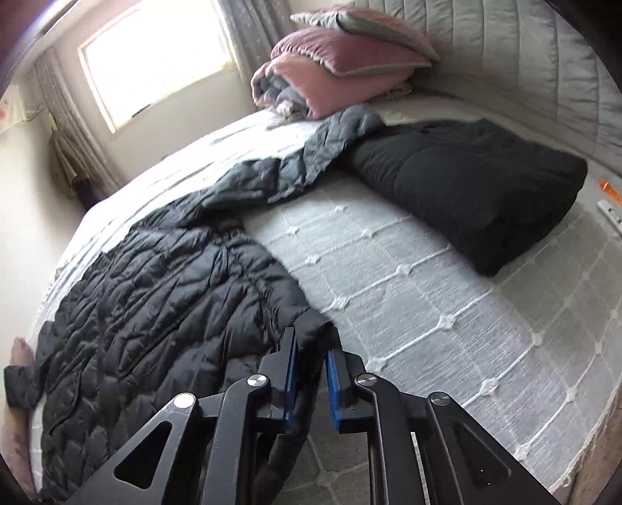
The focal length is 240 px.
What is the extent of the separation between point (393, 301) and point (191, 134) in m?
2.714

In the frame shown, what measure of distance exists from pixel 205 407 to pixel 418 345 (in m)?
0.187

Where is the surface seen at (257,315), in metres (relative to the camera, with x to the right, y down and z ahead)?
(-0.048, 0.037, 0.209)

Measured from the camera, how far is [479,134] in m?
0.268

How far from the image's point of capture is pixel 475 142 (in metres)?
0.249

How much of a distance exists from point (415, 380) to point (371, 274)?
4.87 inches

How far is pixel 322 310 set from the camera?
0.247 metres

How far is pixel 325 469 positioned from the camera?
14.3 centimetres

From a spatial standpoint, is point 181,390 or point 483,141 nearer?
point 181,390

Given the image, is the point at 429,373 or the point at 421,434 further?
the point at 429,373

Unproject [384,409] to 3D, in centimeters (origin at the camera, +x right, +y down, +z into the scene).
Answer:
(2.2, 4.1, 6.2)

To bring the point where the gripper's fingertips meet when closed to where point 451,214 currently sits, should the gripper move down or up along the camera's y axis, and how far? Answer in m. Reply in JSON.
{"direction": "up", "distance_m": 0.092}

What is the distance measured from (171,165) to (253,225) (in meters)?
0.928

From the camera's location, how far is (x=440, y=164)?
0.218m

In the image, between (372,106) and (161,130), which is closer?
(372,106)

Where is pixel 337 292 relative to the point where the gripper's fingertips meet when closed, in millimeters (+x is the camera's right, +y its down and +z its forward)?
(26, -17, 128)

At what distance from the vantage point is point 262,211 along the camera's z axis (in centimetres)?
39.4

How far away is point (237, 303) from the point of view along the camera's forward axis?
0.226m

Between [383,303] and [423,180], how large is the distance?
5.43 inches

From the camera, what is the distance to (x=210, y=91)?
1.775 meters

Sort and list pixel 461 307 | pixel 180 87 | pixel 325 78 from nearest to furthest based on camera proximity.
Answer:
pixel 461 307
pixel 325 78
pixel 180 87

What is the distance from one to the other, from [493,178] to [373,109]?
67.4 centimetres

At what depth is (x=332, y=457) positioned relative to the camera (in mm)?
149

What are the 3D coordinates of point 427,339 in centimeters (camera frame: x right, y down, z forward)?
(10.6, 6.1, 19.8)

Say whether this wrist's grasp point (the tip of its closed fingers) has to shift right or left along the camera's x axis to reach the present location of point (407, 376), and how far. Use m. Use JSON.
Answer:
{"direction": "right", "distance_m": 0.082}

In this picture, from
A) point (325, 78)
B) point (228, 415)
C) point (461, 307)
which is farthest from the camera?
point (325, 78)

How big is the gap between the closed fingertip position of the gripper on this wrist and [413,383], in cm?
11.3
